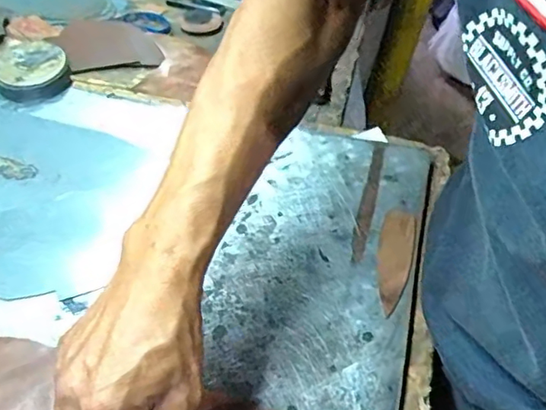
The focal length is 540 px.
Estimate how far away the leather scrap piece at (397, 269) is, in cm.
43.4
